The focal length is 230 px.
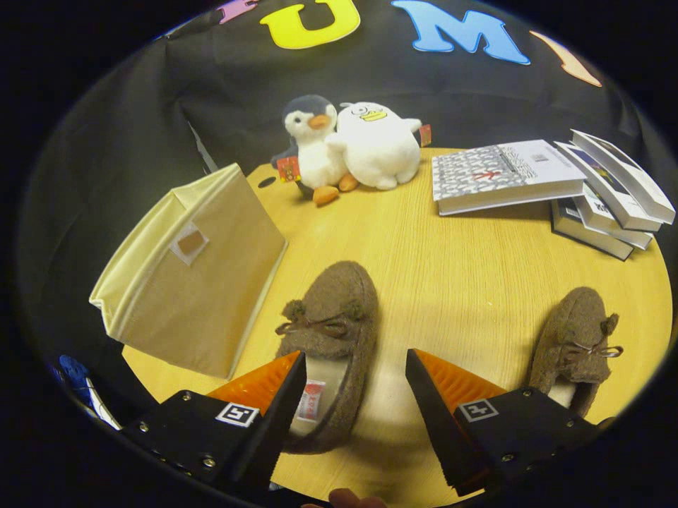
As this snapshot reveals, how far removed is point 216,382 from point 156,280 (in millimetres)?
208

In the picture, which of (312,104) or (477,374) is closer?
(477,374)

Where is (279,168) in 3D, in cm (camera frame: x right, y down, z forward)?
(-11.0, -17.8, 38.8)

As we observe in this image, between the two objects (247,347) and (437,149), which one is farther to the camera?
(437,149)

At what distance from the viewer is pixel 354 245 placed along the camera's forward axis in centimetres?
34.9

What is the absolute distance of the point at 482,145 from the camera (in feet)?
1.598

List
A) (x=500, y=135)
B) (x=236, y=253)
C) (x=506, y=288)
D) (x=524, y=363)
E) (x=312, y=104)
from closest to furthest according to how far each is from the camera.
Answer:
(x=524, y=363) < (x=506, y=288) < (x=236, y=253) < (x=312, y=104) < (x=500, y=135)

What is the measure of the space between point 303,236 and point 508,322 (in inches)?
13.50

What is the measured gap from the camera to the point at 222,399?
0.247ft

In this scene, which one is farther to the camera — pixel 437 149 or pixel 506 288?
pixel 437 149

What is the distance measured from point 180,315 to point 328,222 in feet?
0.958

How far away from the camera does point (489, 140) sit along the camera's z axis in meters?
0.466

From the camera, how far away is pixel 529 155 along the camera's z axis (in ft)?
0.844

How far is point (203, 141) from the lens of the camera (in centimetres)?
77.5

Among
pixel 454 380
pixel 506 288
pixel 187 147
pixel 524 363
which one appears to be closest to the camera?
pixel 454 380

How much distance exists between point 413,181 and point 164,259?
0.425 m

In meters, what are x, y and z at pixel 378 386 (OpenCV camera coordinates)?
(0.039, 0.159, 0.202)

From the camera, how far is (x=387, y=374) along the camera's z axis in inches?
8.23

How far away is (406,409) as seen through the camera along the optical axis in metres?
0.175

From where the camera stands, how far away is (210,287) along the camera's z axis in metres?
0.237

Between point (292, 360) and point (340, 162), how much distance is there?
0.383m

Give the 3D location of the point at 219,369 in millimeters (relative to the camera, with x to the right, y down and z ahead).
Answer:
(-157, 167, 235)

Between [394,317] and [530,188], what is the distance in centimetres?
27.6
